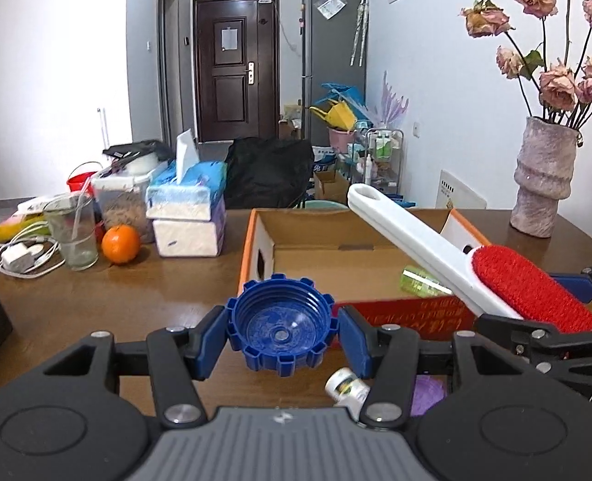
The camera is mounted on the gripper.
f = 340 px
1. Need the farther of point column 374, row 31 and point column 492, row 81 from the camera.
Point column 374, row 31 is the farther one.
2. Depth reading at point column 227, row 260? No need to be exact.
Somewhere near 21 inches.
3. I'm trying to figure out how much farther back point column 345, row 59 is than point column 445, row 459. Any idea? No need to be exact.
by 106 inches
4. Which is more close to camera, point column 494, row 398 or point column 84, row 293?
I'd say point column 494, row 398.
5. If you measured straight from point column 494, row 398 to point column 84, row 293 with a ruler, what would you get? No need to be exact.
About 20 inches, straight-line.
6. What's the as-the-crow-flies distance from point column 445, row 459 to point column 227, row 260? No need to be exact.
I'd say 20 inches.
